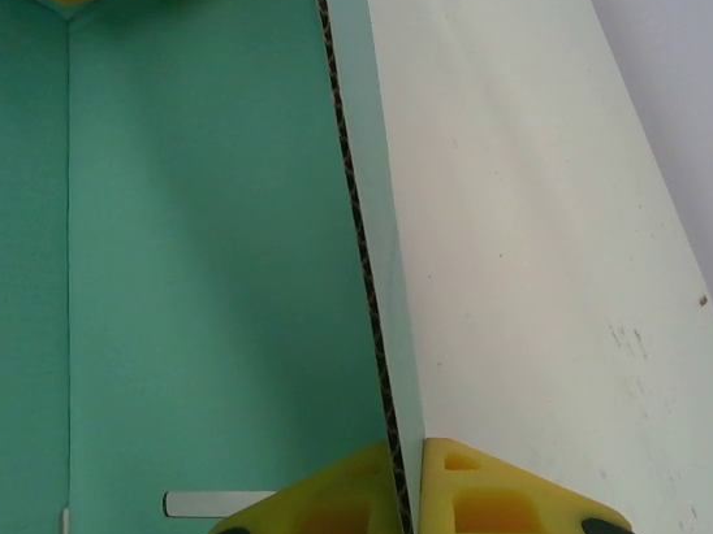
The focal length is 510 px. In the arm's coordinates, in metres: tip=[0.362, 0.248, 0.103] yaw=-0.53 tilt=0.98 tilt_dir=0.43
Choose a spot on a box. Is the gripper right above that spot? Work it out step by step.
Box: at (191, 330)
Going straight down, the gripper lands at: (237, 451)
Error right in the image ≈ -0.014 m
Error up in the image ≈ 0.034 m
Image right, in the arm's axes = (cos(yaw), sin(yaw)) = (cos(-0.53), sin(-0.53)) = (0.863, -0.506)
Image up, in the arm's axes = (-sin(yaw), cos(yaw)) = (0.506, 0.863)
Move = error right × image right + error up × image up = -0.014 × (0.863, -0.506) + 0.034 × (0.506, 0.863) = (0.005, 0.036) m
Goal = tip + move = (0.362, 0.248) + (0.005, 0.036) = (0.367, 0.284) m
Distance to move = √(0.005² + 0.036²) = 0.036 m
Lined up (within 0.02 m)? 0.036 ≥ 0.02, so no
